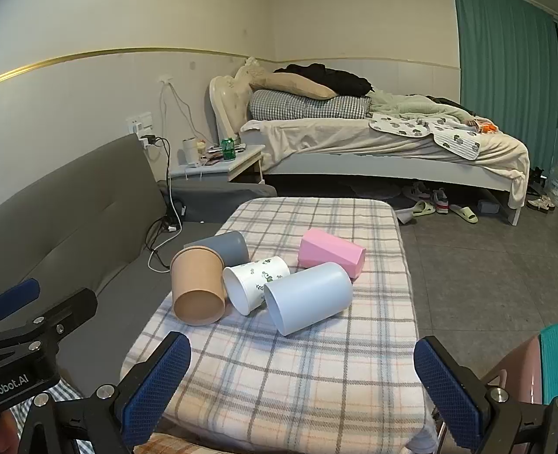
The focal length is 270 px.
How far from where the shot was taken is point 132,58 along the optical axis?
99.0cm

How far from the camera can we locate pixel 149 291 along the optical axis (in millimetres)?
767

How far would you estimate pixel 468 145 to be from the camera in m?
1.277

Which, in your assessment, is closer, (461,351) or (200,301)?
(200,301)

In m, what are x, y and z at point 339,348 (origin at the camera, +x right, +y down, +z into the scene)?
(0.074, 0.149, 0.300)

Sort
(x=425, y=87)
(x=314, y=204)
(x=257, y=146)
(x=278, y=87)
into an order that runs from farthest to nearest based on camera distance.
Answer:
(x=425, y=87), (x=278, y=87), (x=257, y=146), (x=314, y=204)

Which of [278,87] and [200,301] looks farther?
[278,87]

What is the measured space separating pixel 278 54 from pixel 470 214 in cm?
266.6

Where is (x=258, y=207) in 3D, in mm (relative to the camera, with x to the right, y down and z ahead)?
(-55, -50, 703)

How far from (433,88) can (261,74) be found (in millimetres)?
1901

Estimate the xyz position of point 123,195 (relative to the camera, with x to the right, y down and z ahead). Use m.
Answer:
(-0.617, -0.141, 0.939)

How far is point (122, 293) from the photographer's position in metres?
0.771

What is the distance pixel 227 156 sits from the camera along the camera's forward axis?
1351mm

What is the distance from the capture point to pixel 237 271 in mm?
355

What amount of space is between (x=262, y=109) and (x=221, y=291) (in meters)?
1.730

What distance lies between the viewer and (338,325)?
1.099ft

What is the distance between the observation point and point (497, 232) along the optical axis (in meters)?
1.325

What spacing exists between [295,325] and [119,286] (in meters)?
0.768

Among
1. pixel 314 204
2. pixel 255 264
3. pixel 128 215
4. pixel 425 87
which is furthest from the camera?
pixel 425 87

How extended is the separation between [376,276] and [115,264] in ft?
2.941

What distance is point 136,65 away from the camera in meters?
1.028

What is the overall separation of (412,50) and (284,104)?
1861 millimetres
